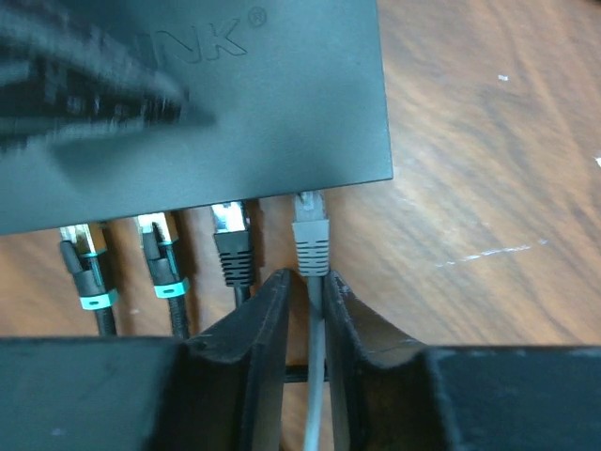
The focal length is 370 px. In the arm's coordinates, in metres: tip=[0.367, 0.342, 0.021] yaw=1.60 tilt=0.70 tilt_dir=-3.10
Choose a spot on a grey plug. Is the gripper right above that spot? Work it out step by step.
Grey plug: pixel (312, 236)
Spot straight below the gripper: (304, 275)
Gap right in the picture ≈ 0.003 m
Gap up in the picture ≈ 0.019 m
Picture right, in the arm's axes = (cos(yaw), sin(yaw)) = (cos(1.60), sin(1.60)) = (-0.029, 1.000)
Picture up, in the arm's axes = (-sin(yaw), cos(yaw)) = (-1.000, -0.029)
Move = gap right * picture right + gap up * picture up = 0.003 * (-0.029, 1.000) + 0.019 * (-1.000, -0.029) = (-0.019, 0.002) m
New position = tip + move = (0.367, 0.342) + (-0.019, 0.002) = (0.348, 0.344) m
Length of the move = sqrt((-0.019)^2 + 0.002^2) = 0.019 m
Lined up (within 0.02 m)? 0.019 < 0.02, so yes
